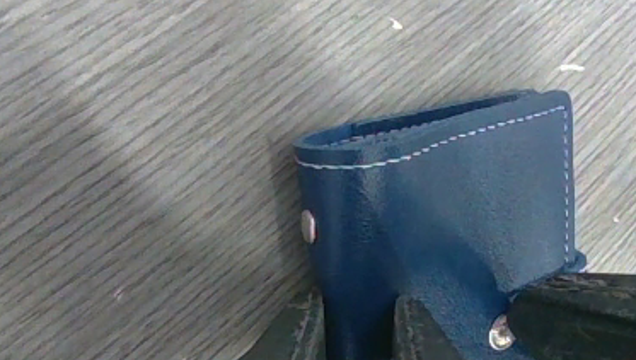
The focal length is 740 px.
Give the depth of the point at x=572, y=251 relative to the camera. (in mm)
Maybe 175mm.
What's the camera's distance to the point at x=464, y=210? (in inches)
5.9in.
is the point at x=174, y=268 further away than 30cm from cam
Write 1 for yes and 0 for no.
0
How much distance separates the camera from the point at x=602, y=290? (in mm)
143mm.
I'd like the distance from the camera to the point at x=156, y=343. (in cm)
Roughly 13.5cm.
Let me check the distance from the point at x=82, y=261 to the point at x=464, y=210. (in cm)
Just about 7.4cm.
